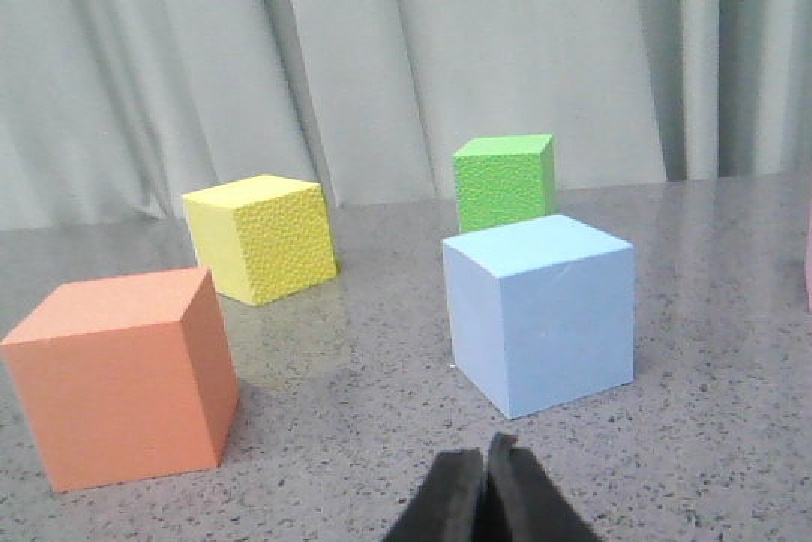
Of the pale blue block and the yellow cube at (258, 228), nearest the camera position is the pale blue block.
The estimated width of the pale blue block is 8.1 centimetres.
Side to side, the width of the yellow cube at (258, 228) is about 8.3 centimetres.
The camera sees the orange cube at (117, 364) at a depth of 26.0 centimetres.
